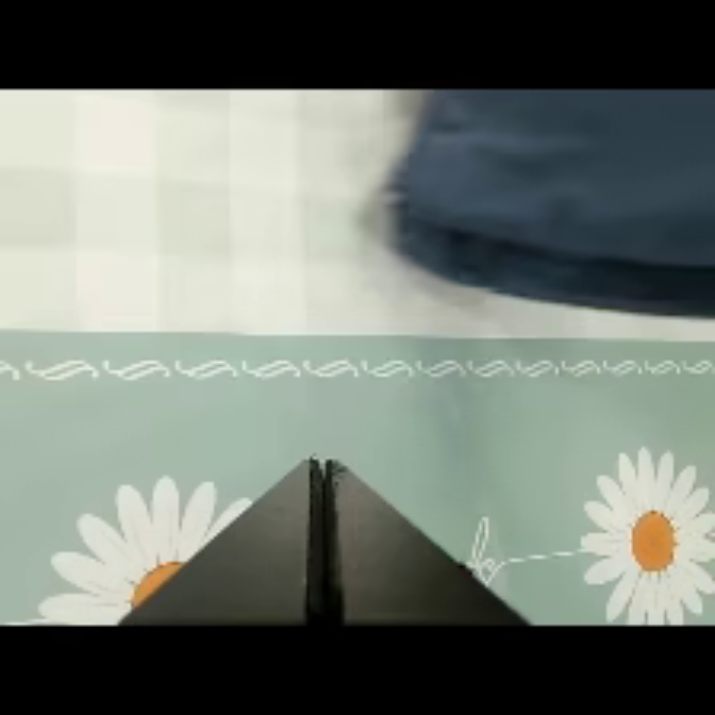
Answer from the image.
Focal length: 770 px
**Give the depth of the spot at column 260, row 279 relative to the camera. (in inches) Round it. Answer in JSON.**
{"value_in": 16}

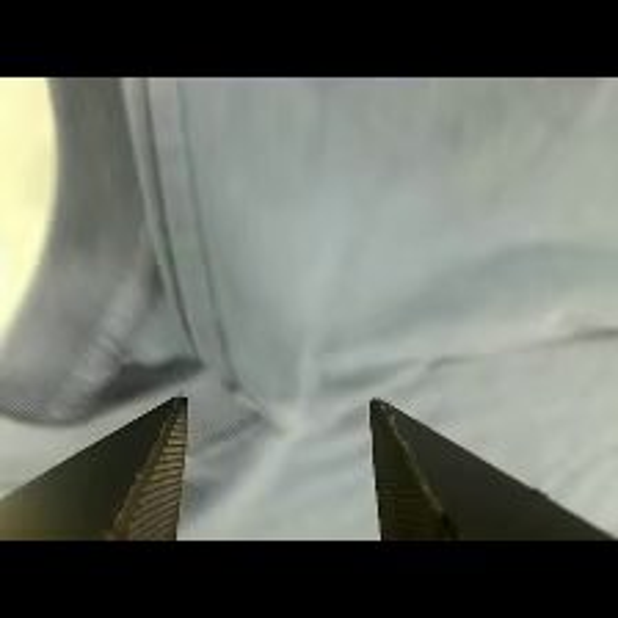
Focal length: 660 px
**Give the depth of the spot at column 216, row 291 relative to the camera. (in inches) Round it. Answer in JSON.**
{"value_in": 8}

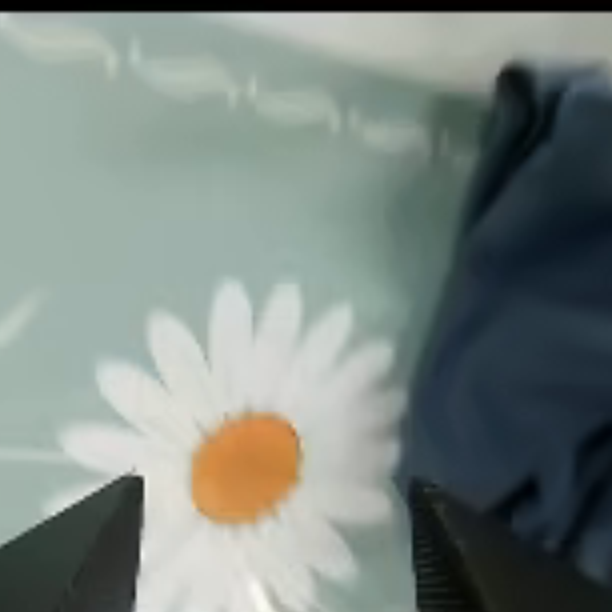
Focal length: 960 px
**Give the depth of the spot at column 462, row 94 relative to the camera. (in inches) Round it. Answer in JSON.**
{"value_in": 13}

